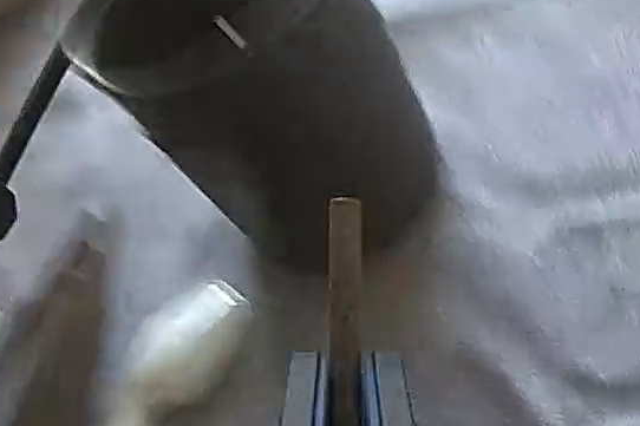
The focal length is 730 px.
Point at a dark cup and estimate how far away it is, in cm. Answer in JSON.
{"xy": [241, 39], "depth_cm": 16.8}
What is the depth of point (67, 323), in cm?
27.5
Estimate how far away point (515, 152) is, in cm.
24.0
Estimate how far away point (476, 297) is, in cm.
21.6
